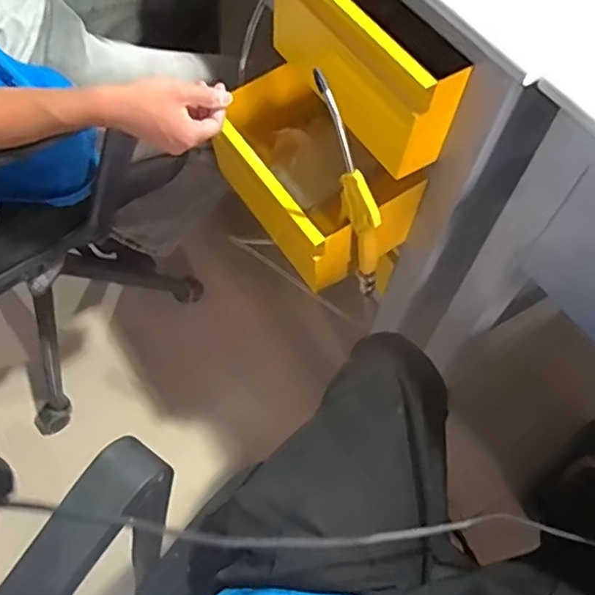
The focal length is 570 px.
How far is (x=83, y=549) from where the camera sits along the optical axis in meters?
0.465

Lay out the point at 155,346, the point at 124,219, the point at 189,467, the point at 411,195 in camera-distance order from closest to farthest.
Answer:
the point at 411,195 → the point at 124,219 → the point at 189,467 → the point at 155,346

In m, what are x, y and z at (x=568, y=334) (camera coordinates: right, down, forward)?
(0.584, 0.082, 1.265)

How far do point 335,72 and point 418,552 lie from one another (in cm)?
62.1

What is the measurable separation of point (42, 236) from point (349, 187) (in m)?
0.456

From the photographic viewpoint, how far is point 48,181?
788 millimetres

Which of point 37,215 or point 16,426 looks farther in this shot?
point 16,426

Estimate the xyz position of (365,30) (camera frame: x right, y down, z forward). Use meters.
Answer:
(0.082, -0.327, 0.720)

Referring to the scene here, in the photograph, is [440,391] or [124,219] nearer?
[440,391]

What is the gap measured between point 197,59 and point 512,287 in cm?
54.9

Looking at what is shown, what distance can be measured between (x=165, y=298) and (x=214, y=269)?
133mm

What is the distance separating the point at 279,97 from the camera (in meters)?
0.832

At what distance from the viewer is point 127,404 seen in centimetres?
120.1

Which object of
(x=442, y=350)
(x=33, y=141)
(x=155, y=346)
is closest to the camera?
(x=33, y=141)

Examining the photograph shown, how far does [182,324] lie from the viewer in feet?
4.368

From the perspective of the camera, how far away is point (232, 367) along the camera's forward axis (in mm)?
1381

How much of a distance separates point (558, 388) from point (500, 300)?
669 mm

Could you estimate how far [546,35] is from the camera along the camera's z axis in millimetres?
538

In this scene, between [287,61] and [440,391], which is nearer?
[440,391]

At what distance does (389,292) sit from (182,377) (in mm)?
641

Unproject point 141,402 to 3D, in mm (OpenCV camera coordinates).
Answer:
(-345, 232, 1222)

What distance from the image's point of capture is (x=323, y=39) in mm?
773

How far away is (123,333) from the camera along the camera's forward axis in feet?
4.213
